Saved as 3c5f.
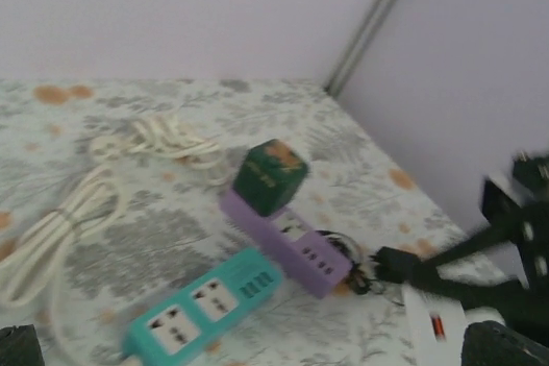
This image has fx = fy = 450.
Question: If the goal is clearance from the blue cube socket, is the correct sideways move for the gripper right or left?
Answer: right

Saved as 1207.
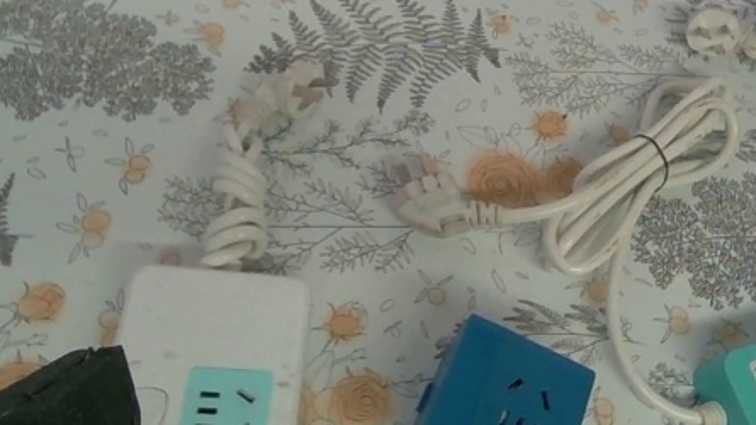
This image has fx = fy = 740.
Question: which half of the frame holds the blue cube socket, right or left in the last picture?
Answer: right

